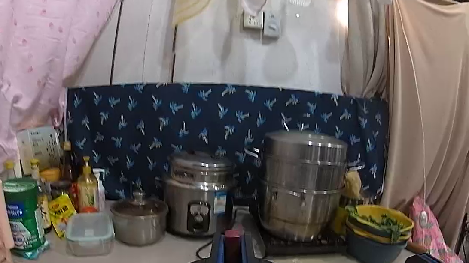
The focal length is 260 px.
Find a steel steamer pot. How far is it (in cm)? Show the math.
Pixel: (304, 166)
Endpoints: (299, 241), (306, 131)
Apparent span = sqrt((306 - 299)^2 + (241 - 131)^2) = 110 px
Actual span: about 34.1 cm
Depth = focal length * actual span / apparent span = 260 * 34.1 / 110 = 80.6 cm
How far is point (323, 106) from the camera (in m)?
1.074
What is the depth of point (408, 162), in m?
1.001
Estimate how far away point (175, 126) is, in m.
1.036
